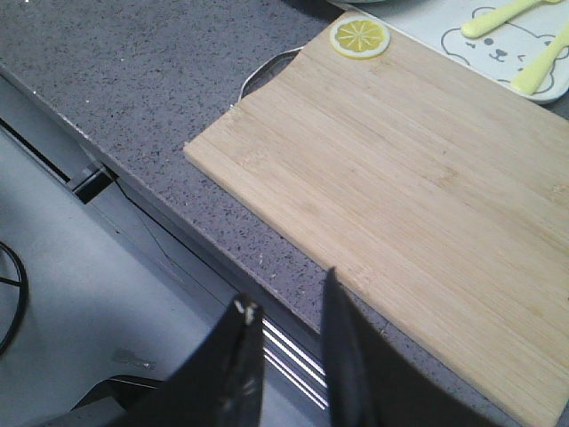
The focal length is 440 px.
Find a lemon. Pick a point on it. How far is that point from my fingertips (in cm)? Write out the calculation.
Where the fingertips would meet: at (292, 323), depth: about 11.7 cm
Lemon: at (360, 37), depth: about 42.8 cm
Forward = object depth - fingertip depth = 42.8 - 11.7 = 31.1 cm
Right of the fingertips: about 7.4 cm
Down from the fingertips: about -19.3 cm
Distance = sqrt(forward^2 + right^2 + down^2) = sqrt(31.1^2 + 7.4^2 + (-19.3)^2) = 37.3 cm
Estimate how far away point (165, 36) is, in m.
0.464
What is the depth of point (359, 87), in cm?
40.3
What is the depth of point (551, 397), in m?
0.274
